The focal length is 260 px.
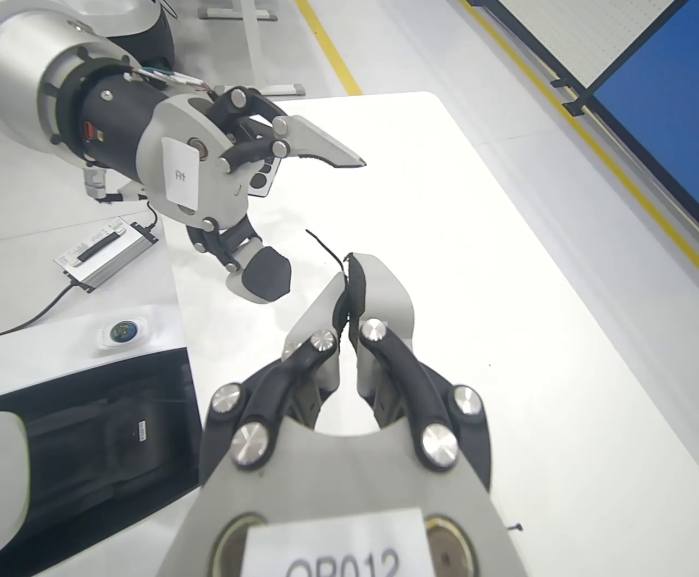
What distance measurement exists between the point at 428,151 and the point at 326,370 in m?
0.514

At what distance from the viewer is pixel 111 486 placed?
491 millimetres

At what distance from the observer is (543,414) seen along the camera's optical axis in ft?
1.091

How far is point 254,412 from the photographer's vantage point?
0.062 meters

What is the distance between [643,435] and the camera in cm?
34.1

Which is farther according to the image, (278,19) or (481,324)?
(278,19)

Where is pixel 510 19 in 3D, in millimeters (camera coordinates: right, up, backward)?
(1267, 2056, -1992)

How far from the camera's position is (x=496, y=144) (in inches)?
59.91

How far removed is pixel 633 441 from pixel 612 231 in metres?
1.569

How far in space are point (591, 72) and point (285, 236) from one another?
2515 mm

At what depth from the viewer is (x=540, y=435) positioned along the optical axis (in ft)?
1.056

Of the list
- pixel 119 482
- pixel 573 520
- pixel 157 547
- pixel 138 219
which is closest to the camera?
pixel 573 520

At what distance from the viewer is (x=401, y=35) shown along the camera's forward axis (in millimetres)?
1806

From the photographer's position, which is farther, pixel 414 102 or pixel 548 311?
pixel 414 102

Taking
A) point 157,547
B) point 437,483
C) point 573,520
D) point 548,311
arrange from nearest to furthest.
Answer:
point 437,483, point 573,520, point 548,311, point 157,547

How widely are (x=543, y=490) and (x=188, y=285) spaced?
0.509m

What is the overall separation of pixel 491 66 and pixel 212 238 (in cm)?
251.0

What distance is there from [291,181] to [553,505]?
56.1 centimetres

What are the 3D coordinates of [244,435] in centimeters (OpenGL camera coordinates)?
(-2.5, -3.7, -5.6)

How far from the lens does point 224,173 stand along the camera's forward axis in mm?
142

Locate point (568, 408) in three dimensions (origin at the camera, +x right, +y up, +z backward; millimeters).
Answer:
(297, -187, -341)

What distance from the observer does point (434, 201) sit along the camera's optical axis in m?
0.441
